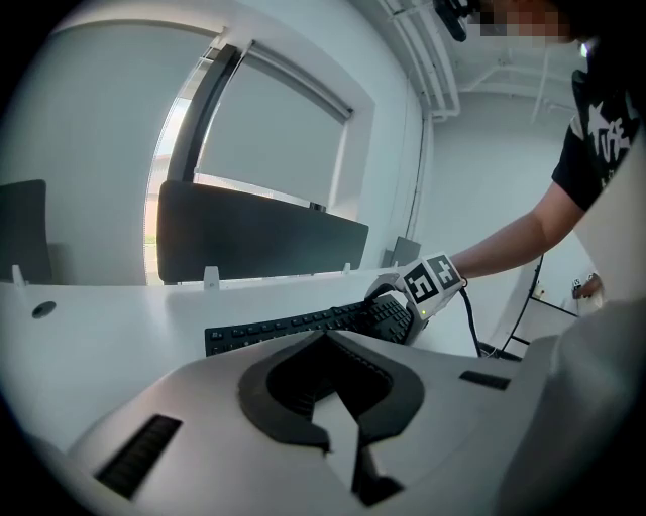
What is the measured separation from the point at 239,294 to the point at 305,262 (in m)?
0.245

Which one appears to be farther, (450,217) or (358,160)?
(450,217)

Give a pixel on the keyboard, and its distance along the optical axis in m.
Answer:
(292,324), 0.240 m

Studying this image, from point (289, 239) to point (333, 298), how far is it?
224mm

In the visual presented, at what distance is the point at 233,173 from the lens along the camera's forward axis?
50.2 centimetres

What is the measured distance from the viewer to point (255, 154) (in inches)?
20.90

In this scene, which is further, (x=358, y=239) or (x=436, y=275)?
(x=358, y=239)

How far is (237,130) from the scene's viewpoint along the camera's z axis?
44.7cm

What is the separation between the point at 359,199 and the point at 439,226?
142.4cm

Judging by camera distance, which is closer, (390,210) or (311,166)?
(311,166)

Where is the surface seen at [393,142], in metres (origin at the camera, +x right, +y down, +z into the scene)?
(0.503, -0.813, 0.865)

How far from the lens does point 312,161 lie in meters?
0.723

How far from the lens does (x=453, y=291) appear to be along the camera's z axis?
0.580 feet

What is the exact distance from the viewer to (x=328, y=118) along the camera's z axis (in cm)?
69.1

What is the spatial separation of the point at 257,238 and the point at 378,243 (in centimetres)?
88.1

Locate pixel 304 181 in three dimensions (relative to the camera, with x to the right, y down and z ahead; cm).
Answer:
(-9.1, -38.8, 73.0)

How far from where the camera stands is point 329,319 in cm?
27.3

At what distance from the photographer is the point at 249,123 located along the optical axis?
46.4 centimetres
